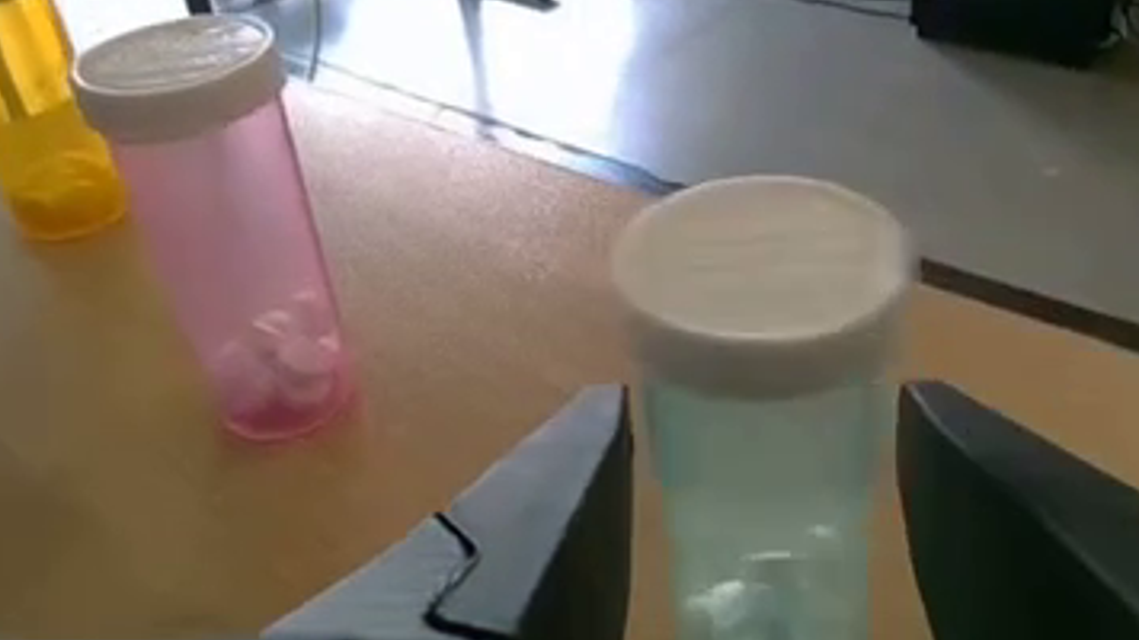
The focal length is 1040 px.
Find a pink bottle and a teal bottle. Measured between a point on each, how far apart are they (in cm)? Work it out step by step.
Pink bottle: pixel (247, 276), depth ≈ 15.8 cm
Teal bottle: pixel (756, 504), depth ≈ 9.6 cm
Gap across the image ≈ 7.5 cm
Depth gap = 15.8 - 9.6 = 6.2 cm
Total distance = √(gap across the image² + depth gap²) = √(7.5² + 6.2²) = 9.7 cm
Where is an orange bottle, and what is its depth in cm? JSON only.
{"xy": [4, 72], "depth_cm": 19.9}
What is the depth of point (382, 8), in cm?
311.8
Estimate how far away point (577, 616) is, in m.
0.073
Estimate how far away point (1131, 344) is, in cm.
170.9
